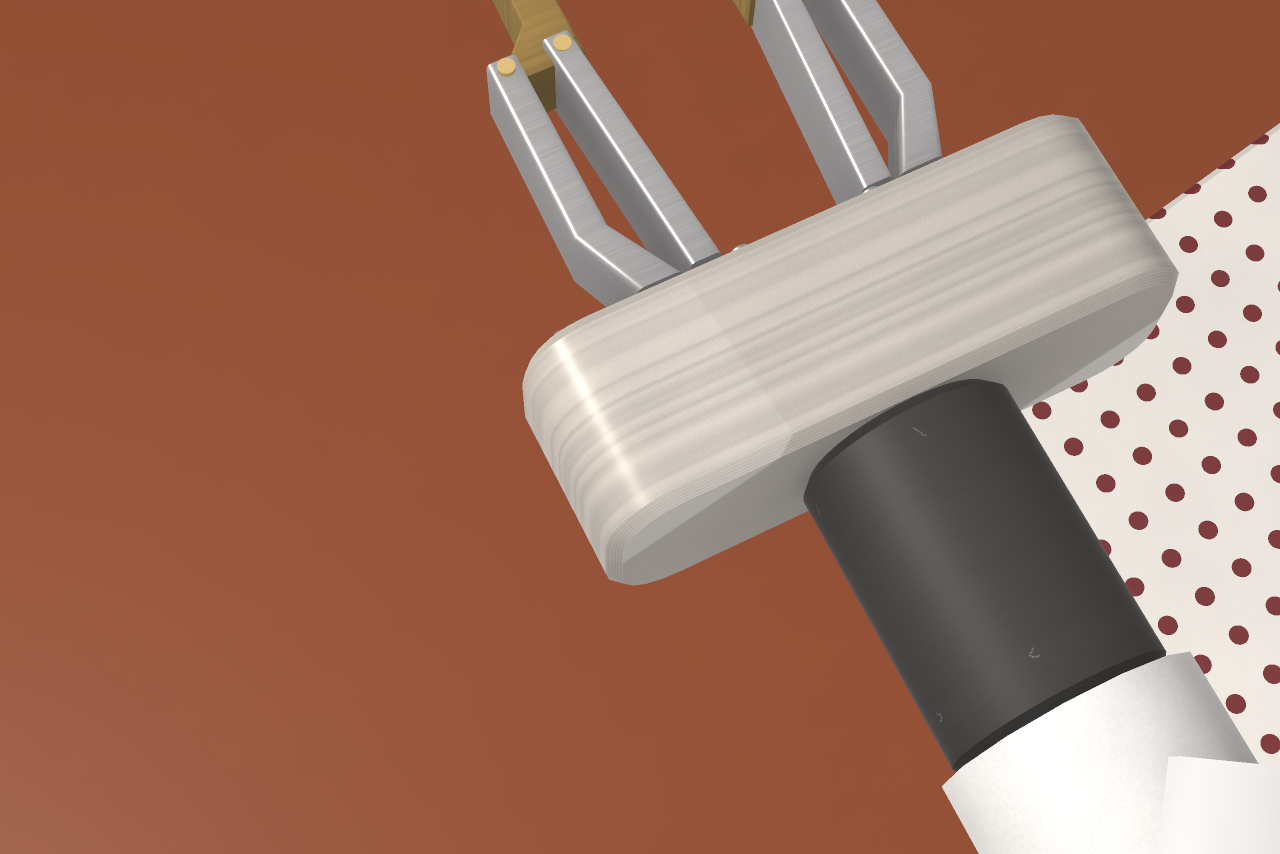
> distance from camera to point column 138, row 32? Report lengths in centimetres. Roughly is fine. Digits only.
175
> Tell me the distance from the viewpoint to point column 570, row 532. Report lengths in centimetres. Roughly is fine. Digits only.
161
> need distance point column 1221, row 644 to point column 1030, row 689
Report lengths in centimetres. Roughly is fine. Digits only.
18
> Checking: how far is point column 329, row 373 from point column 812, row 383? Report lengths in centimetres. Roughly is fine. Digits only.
120
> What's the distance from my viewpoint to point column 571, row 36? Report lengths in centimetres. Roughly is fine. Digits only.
53
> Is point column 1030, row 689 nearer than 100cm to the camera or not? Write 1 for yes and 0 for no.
1
